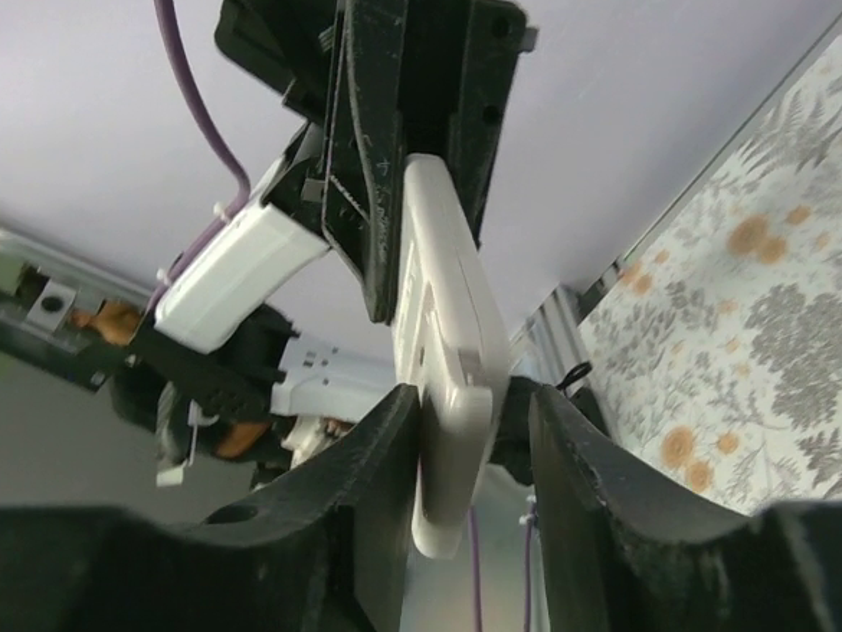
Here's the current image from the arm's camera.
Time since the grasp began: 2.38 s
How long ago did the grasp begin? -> 2.38 s ago
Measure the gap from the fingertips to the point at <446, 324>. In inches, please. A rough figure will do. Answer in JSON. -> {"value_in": 1}
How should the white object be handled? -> Hold it firmly but gently, since its smooth surface could slip, and don't pull while both grippers have hold of it.
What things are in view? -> A white object between black gripper jaws, robot arm parts, purple cables and a surface with a floral print are in view.
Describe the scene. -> A close view from between black gripper jaws shows a glossy white object with rounded edges, with another black gripper at its upper end. Behind it are white and black robot arm parts with purple cables. A pale surface printed with orange flowers and grey leaves is on the right.
